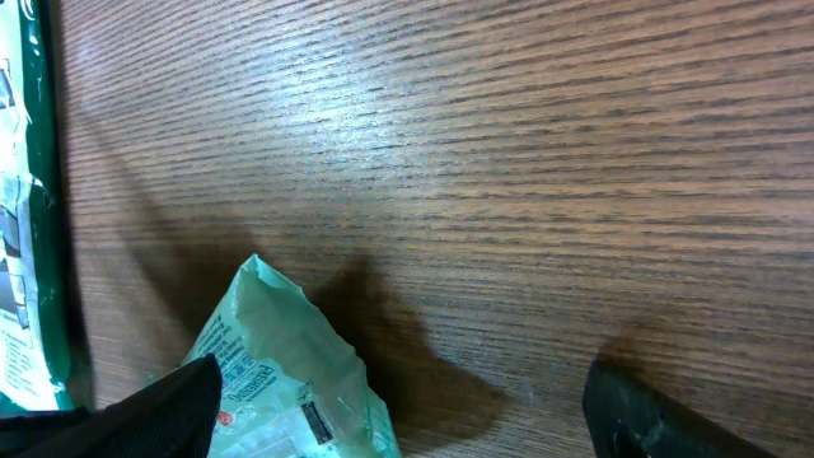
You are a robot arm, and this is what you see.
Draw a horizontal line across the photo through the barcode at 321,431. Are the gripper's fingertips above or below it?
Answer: Above
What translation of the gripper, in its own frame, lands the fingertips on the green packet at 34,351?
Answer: 18.3 cm to the left / 6.9 cm down / 8.6 cm forward
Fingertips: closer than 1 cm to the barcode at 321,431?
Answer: No
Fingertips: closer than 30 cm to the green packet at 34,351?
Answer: Yes
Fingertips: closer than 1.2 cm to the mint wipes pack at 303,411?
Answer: No
